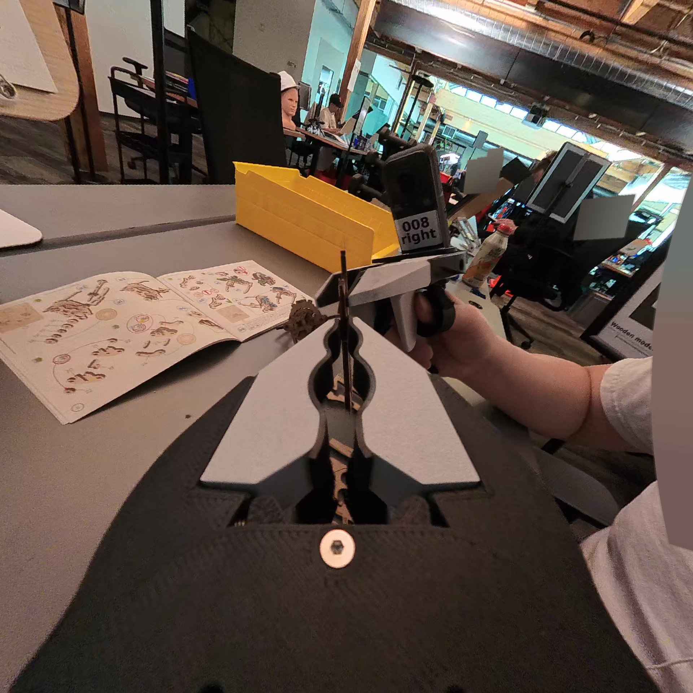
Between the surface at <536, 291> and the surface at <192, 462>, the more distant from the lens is the surface at <536, 291>.
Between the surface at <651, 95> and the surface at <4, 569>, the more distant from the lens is the surface at <651, 95>.
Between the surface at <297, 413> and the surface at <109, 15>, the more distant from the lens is the surface at <109, 15>.
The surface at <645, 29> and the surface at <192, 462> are 6.4 m apart.
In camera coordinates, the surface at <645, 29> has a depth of 3.6 m.
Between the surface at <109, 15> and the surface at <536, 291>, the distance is 5.5 m.
